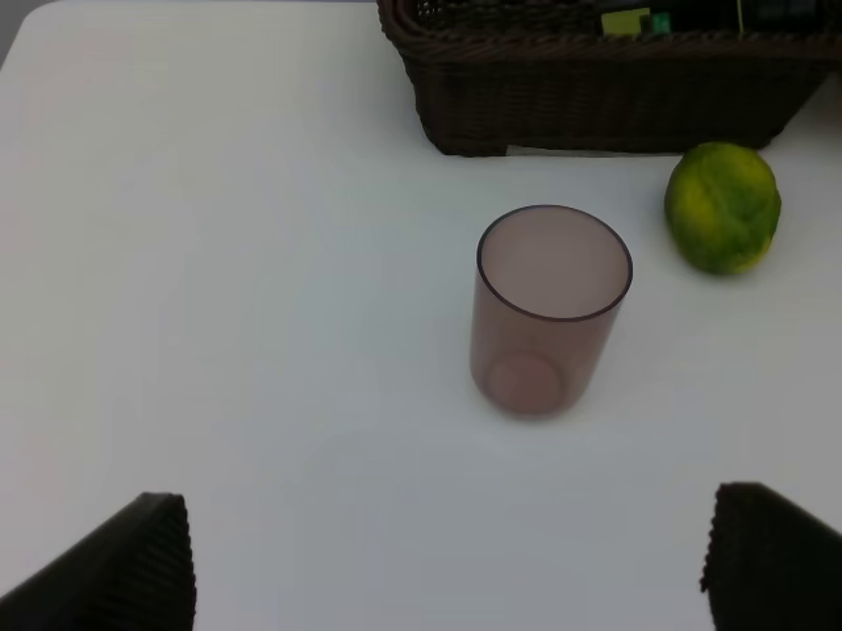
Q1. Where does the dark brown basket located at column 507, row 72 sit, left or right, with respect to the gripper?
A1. Right, that's it.

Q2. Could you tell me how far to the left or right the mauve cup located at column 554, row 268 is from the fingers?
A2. It's 5.7 cm to the right.

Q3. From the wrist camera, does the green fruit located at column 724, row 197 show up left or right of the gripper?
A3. Right, I think.

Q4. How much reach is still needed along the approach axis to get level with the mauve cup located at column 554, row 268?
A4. Around 24.5 cm forward.

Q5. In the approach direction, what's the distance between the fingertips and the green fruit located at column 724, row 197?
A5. Approximately 31.8 cm.

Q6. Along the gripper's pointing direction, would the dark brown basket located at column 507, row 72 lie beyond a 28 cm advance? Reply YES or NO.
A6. YES

